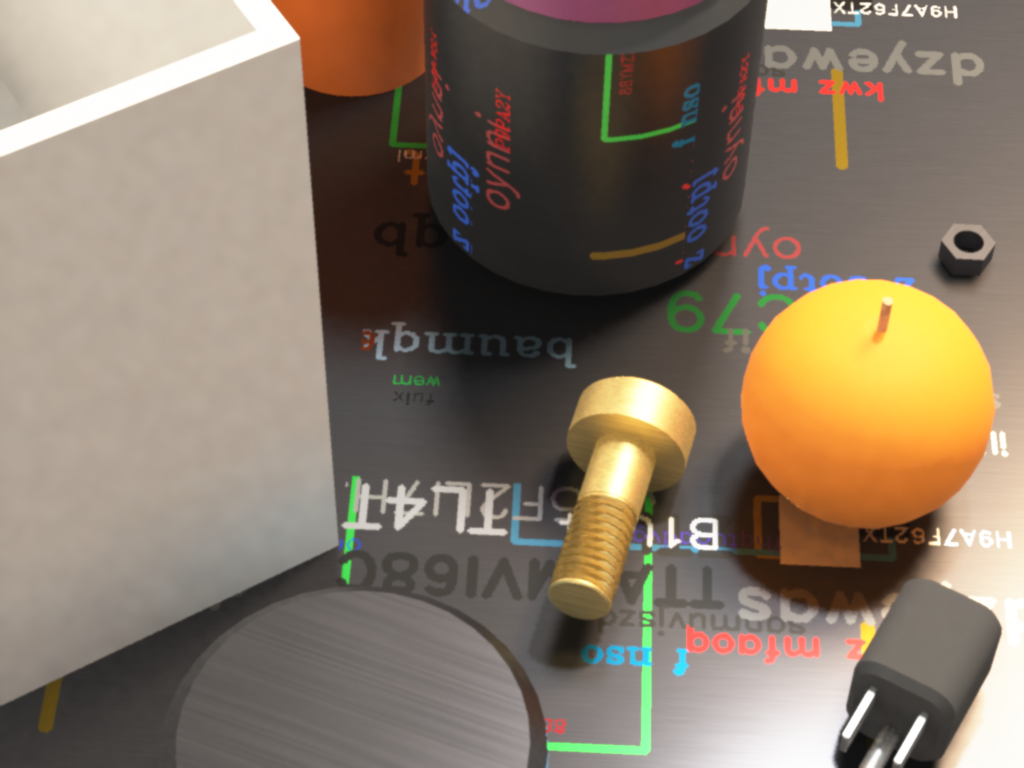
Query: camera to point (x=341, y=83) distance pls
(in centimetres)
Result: 69.5
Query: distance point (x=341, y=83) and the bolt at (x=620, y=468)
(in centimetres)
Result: 17.0
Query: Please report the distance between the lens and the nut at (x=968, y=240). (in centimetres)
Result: 66.3
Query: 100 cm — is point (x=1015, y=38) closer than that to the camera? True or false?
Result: True
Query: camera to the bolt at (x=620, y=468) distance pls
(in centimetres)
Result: 58.7
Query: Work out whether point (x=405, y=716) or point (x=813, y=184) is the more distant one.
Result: point (x=813, y=184)
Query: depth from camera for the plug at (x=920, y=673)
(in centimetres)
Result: 54.3
